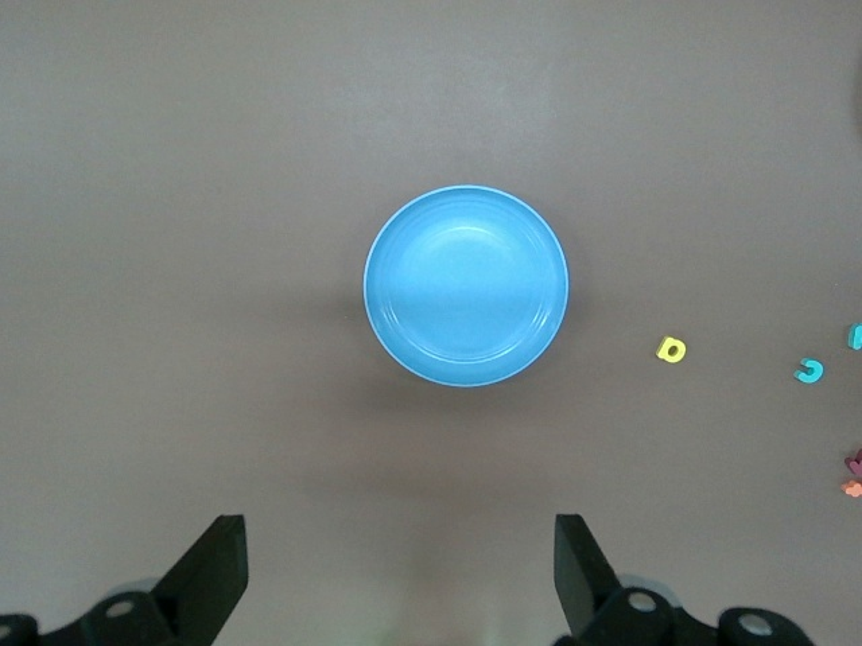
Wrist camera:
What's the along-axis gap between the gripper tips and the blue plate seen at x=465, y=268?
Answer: 36.2 centimetres.
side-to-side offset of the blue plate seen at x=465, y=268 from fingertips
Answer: 3.9 centimetres to the right.
